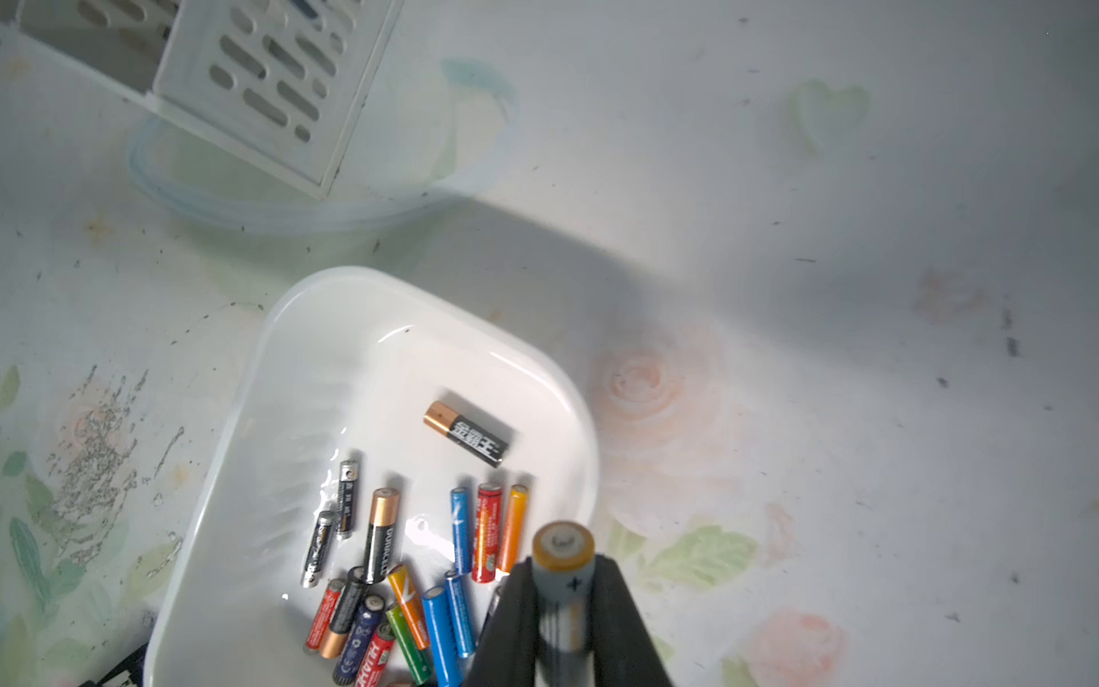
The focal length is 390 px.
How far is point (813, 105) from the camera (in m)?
0.20
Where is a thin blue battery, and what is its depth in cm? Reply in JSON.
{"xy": [372, 611], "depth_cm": 22.7}
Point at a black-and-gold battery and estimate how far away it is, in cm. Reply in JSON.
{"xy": [444, 418], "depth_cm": 21.6}
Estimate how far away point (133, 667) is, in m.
0.26
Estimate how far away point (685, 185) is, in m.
0.21
